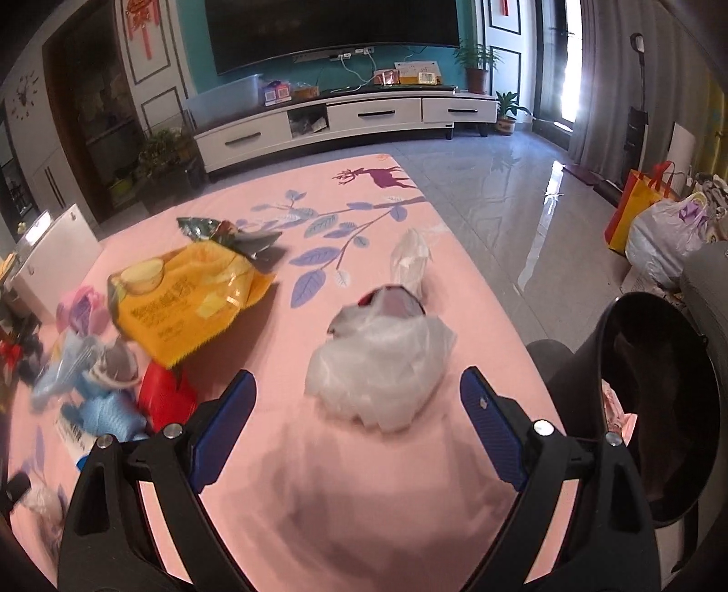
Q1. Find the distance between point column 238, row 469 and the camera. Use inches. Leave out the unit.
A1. 5.4

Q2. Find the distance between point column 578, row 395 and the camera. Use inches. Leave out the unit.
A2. 6.1

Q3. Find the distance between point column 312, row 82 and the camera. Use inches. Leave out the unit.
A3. 57.7

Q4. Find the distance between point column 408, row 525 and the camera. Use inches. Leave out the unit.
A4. 4.4

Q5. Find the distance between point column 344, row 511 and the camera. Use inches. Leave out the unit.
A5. 4.7

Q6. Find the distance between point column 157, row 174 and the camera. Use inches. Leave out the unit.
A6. 56.0

